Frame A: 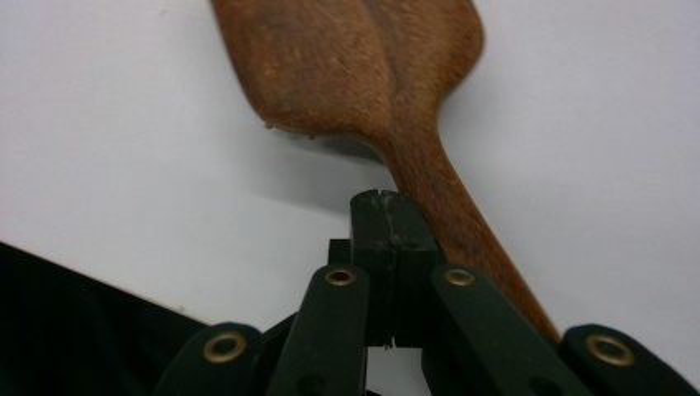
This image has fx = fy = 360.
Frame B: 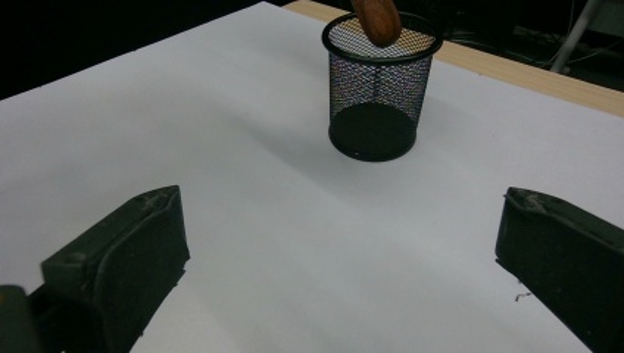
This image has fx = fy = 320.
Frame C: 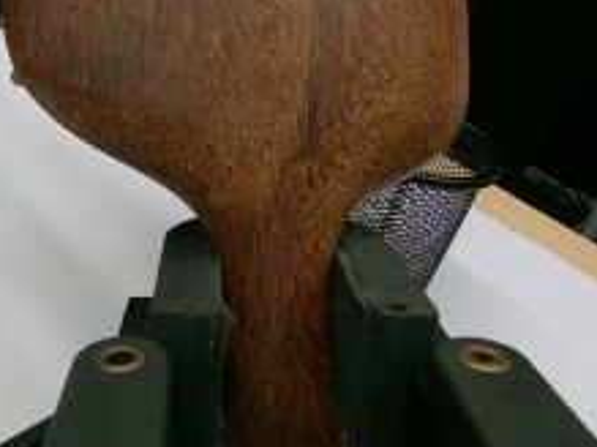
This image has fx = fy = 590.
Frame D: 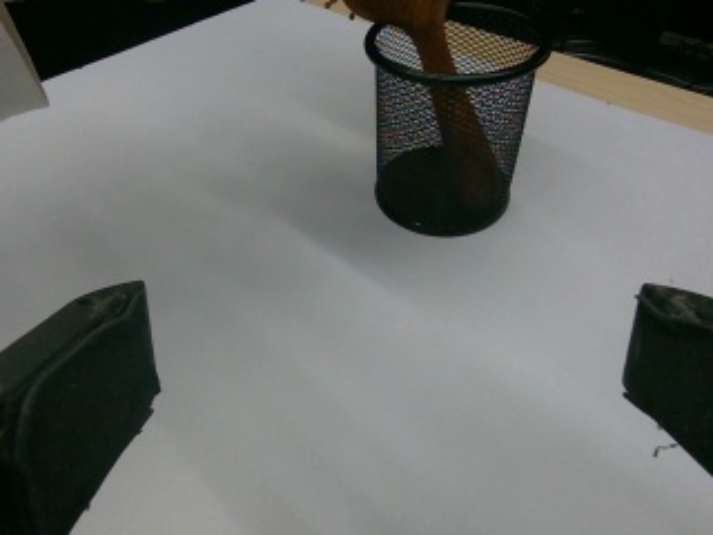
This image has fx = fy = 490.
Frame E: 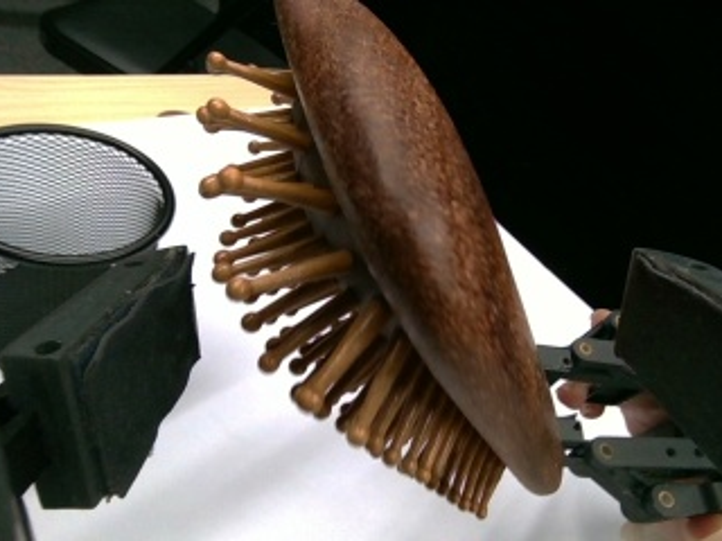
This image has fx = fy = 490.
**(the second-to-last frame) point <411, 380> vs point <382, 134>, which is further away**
The farther one is point <382, 134>.

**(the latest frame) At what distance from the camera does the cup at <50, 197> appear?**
About 24.7cm from the camera.

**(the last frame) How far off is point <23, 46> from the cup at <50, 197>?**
roughly 159.2cm

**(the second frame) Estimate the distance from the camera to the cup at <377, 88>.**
Around 23.1cm.

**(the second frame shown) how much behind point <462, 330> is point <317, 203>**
About 6.9cm further away.

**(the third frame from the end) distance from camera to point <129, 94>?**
8.1cm, roughly.

